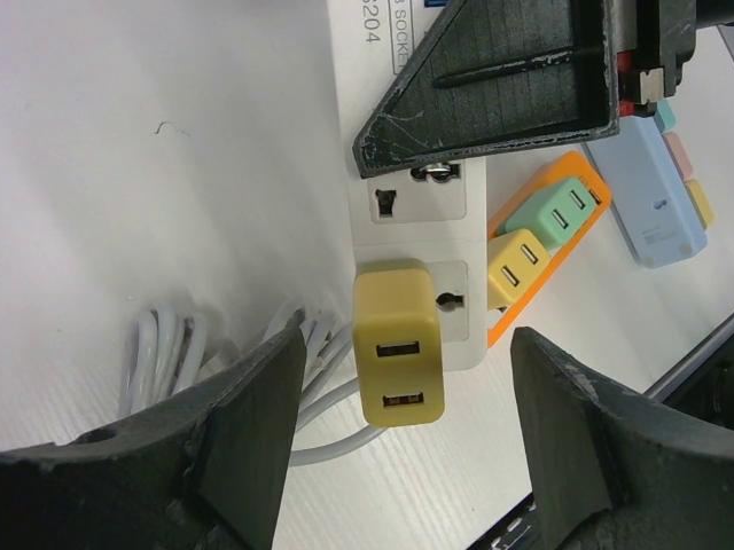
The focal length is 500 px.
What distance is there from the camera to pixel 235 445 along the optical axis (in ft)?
0.308

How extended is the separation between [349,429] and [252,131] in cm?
18.6

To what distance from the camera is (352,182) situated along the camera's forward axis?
16.8 cm

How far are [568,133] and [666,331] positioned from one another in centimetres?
30.8

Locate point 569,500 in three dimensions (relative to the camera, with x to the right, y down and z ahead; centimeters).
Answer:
(3.9, 4.4, 9.2)

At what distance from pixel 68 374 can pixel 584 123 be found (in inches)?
10.19

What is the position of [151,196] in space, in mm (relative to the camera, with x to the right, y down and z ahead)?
(-116, -43, 281)

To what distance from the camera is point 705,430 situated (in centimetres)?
7.1

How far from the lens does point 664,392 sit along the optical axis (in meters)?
0.360

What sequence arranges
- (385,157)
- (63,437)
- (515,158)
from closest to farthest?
1. (385,157)
2. (63,437)
3. (515,158)

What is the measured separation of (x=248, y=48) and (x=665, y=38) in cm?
24.9

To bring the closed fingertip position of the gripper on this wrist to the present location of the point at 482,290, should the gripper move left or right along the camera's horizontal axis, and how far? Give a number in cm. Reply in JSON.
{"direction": "right", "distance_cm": 3.1}

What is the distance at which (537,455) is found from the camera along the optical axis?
11.5 cm

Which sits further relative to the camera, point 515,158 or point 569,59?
point 515,158

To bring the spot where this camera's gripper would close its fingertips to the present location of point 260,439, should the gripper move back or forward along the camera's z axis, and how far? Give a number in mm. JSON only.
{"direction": "back", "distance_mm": 40}

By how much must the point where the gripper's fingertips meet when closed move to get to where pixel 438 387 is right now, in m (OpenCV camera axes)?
(0.010, 0.016, 0.005)

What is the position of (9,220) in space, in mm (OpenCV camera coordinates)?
(-176, -27, 261)

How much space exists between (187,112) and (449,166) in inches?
7.52

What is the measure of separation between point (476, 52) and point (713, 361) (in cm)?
36.1

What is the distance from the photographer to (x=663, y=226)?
0.341 metres

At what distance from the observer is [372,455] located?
0.961ft

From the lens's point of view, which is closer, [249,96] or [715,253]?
[249,96]

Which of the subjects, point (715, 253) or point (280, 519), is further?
point (715, 253)

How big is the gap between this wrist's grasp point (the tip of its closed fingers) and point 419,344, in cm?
0.4

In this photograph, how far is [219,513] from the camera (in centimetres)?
8.6

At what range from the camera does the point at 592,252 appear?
362 mm

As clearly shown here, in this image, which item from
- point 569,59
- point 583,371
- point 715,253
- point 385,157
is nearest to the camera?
point 583,371
